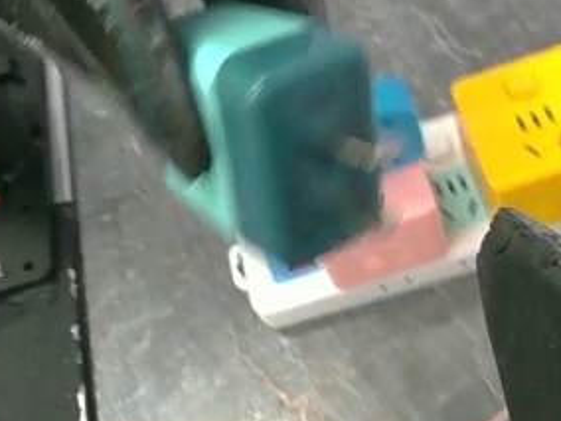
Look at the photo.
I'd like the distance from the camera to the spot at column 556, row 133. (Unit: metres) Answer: 0.38 metres
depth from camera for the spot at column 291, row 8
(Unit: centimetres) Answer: 16 centimetres
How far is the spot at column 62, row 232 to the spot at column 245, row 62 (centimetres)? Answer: 40 centimetres
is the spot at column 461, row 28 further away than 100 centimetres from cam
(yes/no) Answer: No
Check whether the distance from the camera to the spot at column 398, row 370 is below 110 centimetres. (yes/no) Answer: Yes
